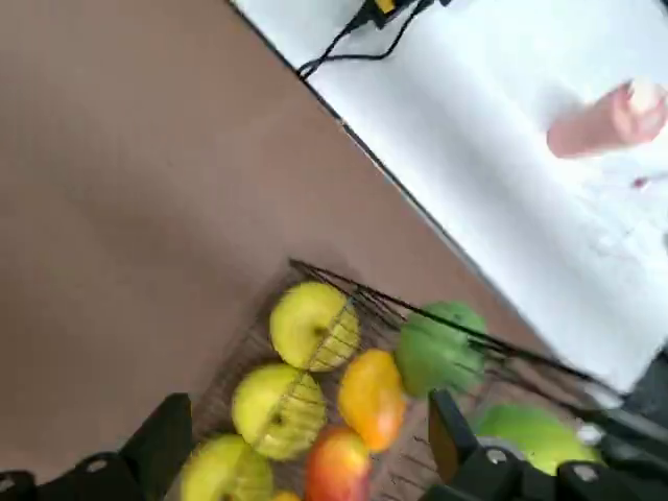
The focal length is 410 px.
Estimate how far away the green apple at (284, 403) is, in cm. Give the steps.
Physical size ≈ 10.6 cm
Opposite edges: (247, 441), (311, 377)
Size in the image = sqrt((311 - 247)^2 + (441 - 377)^2) = 91 px
Distance from the camera = focal length * physical size / size in the image = 410 * 10.6 / 91 = 47.8 cm
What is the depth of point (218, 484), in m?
0.462
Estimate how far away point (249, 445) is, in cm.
48.9
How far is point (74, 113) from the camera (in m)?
0.521
